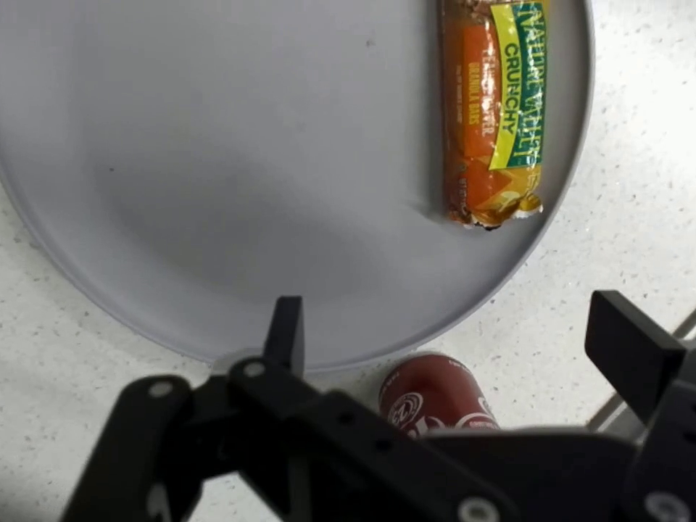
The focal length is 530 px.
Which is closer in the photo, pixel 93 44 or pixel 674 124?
pixel 93 44

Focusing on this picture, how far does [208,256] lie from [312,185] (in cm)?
6.3

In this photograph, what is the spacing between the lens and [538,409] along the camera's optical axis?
1.036ft

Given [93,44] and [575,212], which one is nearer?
[93,44]

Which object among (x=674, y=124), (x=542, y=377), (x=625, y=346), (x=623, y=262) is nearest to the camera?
(x=625, y=346)

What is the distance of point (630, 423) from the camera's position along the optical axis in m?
0.324

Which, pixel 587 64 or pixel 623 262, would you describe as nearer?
pixel 587 64

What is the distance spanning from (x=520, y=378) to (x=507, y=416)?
0.026m

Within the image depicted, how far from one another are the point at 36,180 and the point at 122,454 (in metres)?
0.198

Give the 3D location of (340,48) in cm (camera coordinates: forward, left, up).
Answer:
(23.4, 0.3, 9.5)

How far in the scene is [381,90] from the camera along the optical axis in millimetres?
242

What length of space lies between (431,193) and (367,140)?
0.041 metres

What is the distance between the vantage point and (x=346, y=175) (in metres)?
0.255

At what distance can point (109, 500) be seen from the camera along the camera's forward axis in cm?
7.8

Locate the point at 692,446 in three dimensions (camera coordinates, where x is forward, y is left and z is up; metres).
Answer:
(0.080, -0.052, -0.028)

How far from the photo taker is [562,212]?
0.273 m

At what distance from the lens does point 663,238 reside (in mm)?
283

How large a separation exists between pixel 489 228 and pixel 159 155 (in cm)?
15.8

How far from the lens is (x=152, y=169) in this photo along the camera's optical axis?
9.75 inches

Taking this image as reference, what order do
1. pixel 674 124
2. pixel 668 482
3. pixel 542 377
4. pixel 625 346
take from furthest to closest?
pixel 542 377 > pixel 674 124 > pixel 625 346 > pixel 668 482

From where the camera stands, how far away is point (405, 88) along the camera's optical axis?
0.242 meters

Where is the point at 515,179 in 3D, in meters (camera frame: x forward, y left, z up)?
(0.236, -0.075, 0.037)
